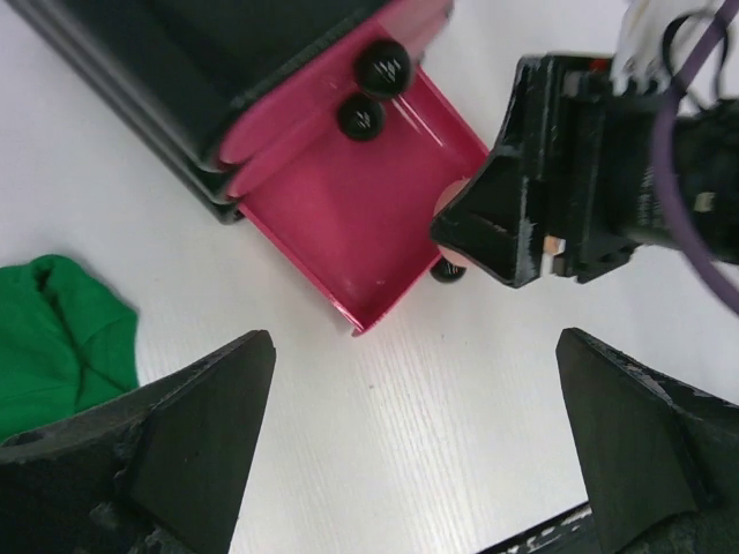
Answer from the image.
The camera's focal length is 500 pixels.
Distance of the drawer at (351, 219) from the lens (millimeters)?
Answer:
About 384 millimeters.
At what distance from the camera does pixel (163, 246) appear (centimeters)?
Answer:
Somewhere near 36 centimeters.
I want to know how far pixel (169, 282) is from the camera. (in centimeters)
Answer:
It's roughly 36 centimeters from the lens.
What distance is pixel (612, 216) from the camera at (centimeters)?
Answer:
It's about 20 centimeters away.
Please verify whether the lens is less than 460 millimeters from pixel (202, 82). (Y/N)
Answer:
Y
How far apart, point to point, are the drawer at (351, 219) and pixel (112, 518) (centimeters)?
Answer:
I'd say 32 centimeters.
